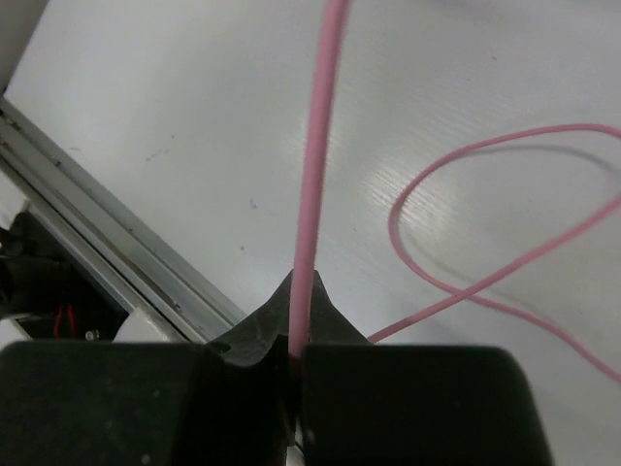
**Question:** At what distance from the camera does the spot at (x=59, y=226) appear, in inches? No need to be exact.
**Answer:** 17 inches

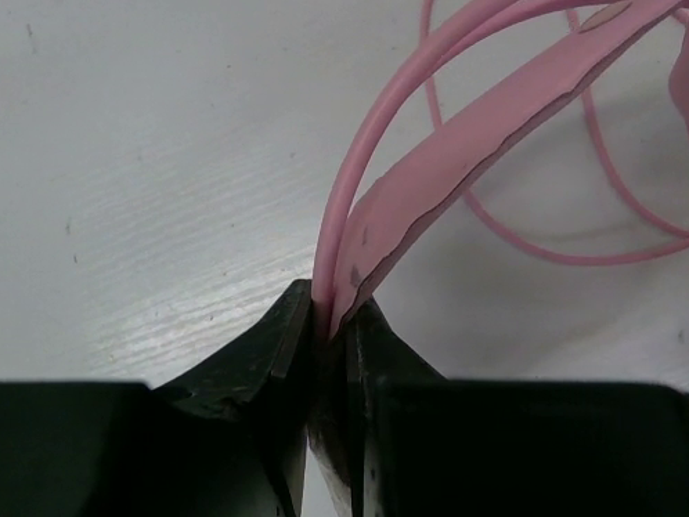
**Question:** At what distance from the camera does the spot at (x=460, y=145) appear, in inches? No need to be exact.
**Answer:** 5 inches

